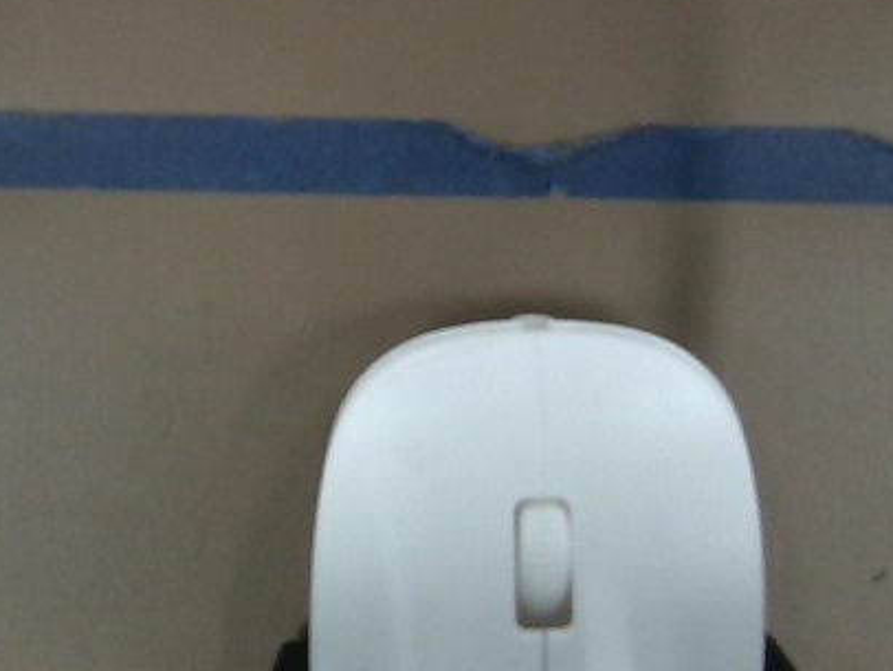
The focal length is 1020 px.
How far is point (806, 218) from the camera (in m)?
0.139
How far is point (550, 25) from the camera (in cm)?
13.3
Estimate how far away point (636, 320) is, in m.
0.142
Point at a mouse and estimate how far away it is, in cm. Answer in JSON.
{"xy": [535, 621], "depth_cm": 12.9}
